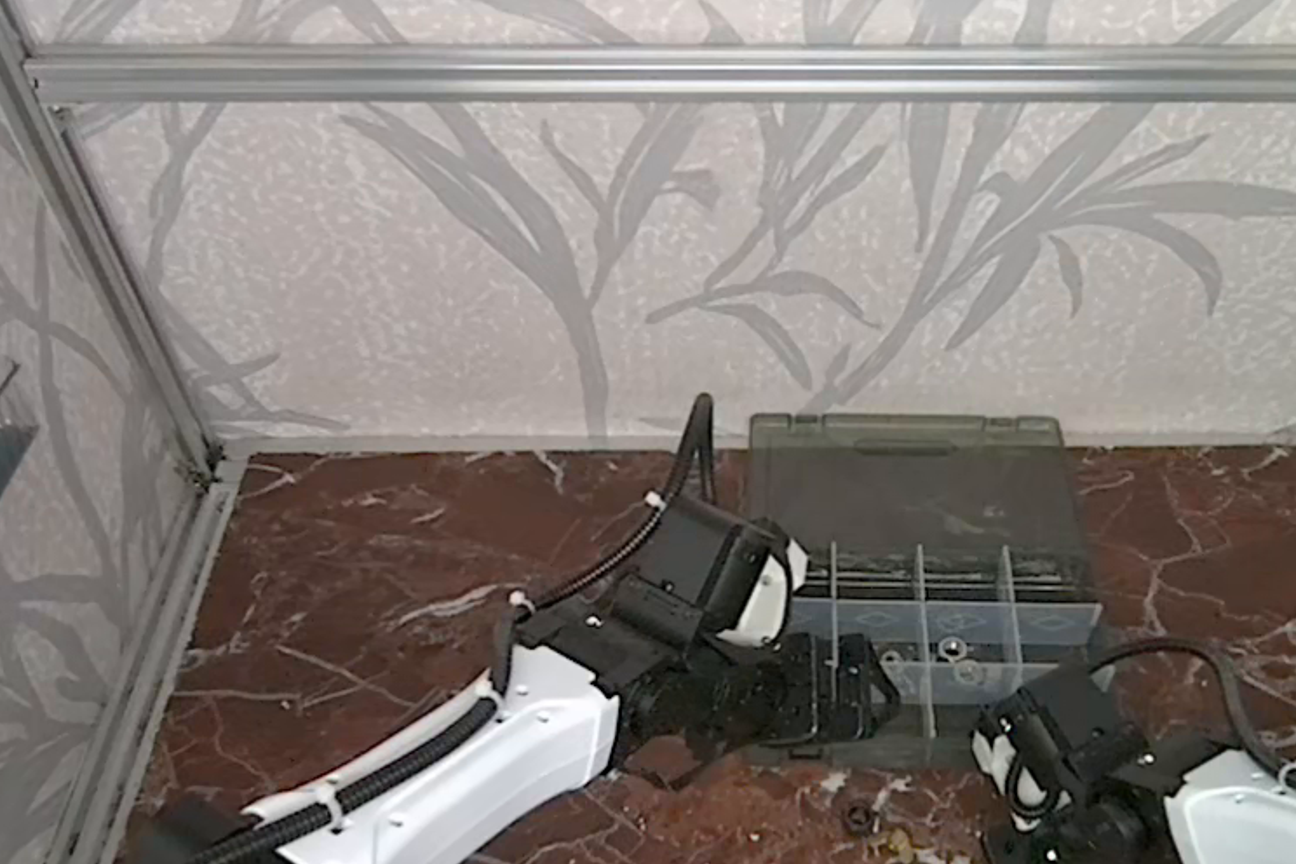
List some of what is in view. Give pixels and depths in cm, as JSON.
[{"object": "aluminium back crossbar", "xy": [866, 75], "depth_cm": 99.0}]
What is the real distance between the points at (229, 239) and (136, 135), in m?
0.111
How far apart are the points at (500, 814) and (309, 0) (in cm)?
67.7
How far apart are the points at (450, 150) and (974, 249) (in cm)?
45.2
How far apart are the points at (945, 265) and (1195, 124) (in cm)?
23.3
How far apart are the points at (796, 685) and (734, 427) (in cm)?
52.9
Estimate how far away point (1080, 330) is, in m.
1.190
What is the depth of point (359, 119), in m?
1.014
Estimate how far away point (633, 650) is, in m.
0.644
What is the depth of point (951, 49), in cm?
97.8
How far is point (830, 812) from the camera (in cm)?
99.1
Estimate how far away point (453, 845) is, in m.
0.546
